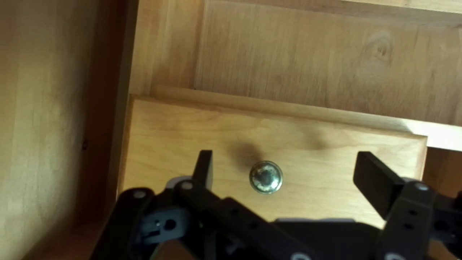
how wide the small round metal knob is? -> roughly 0.8 inches
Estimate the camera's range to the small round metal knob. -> roughly 6.4 inches
